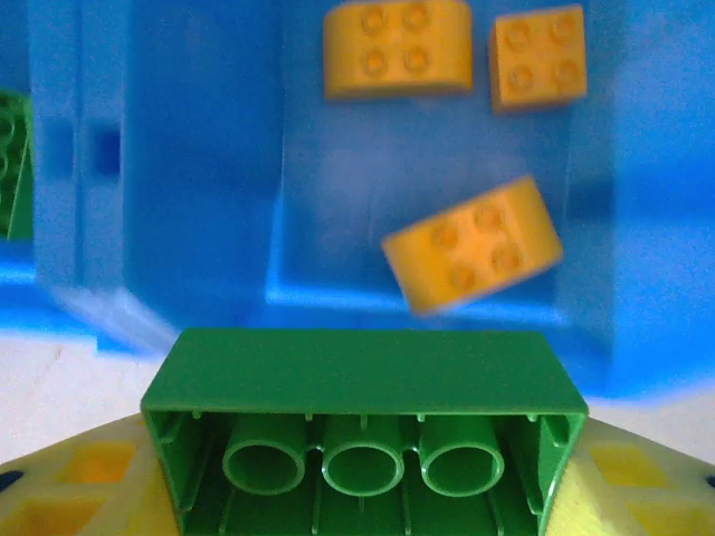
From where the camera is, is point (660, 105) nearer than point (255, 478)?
No

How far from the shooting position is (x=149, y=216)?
0.101m

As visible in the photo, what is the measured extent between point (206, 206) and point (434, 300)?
0.084 m

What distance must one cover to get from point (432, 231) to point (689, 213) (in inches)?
2.88

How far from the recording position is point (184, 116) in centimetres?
11.3

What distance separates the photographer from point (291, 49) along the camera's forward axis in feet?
0.626

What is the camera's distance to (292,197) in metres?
0.197

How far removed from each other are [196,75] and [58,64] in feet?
0.110

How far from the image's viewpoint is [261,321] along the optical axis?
6.77 inches

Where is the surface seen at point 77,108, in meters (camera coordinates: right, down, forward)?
(-0.059, -0.034, 0.092)

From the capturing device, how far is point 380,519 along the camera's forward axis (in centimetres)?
7.6

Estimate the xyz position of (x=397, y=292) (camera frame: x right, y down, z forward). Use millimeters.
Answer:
(19, 11, 197)

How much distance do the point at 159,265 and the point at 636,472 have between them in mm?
105

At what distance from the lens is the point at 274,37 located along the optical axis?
17.9 centimetres

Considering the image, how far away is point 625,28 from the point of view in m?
0.148

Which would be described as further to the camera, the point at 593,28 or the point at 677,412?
the point at 677,412

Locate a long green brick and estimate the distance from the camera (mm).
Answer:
[363, 385], 67 mm

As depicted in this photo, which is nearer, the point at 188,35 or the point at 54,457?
the point at 54,457
